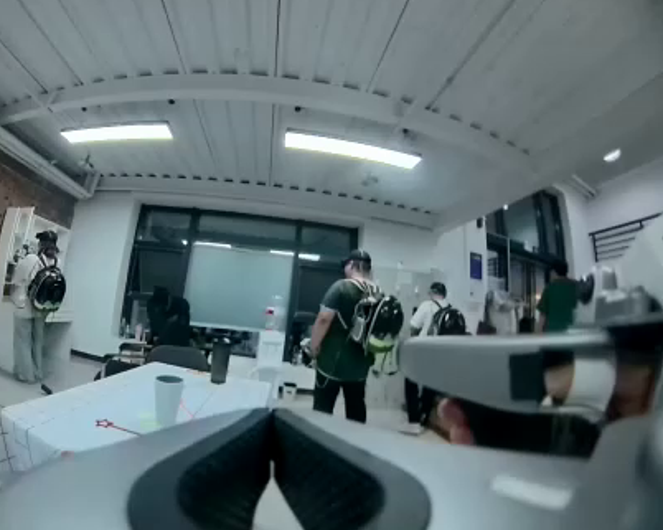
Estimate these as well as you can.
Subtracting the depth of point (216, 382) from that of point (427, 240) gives 3.20m.
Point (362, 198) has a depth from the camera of 3.75m.
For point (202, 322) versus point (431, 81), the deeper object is point (202, 322).
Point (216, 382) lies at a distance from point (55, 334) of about 3.32m.
